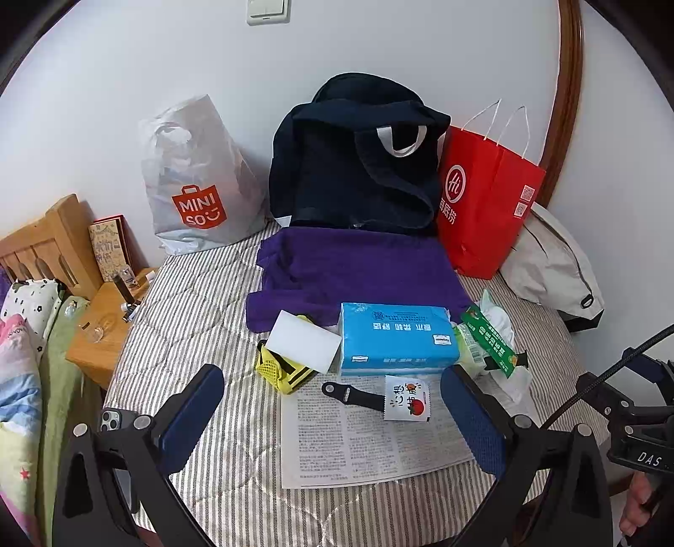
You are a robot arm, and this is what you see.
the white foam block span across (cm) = 5
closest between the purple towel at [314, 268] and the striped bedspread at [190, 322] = striped bedspread
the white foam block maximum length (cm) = 8
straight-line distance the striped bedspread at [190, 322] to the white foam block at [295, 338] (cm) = 20
